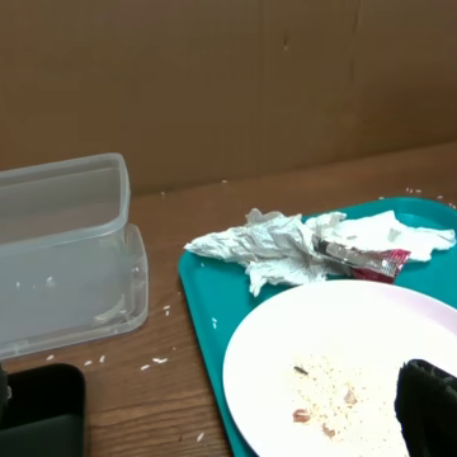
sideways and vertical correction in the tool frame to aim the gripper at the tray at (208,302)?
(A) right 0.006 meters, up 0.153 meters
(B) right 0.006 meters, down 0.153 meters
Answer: B
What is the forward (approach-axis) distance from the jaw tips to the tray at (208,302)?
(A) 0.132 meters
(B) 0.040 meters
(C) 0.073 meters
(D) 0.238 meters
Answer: D
